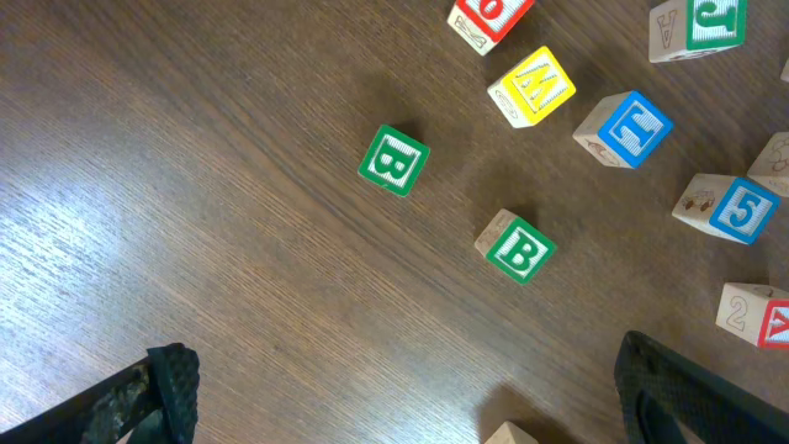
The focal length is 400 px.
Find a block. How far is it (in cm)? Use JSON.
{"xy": [625, 127], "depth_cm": 21.3}
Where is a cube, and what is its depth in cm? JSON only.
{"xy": [697, 26], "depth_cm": 20.5}
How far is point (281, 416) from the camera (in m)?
0.28
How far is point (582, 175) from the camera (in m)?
0.25
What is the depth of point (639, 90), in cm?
24.0
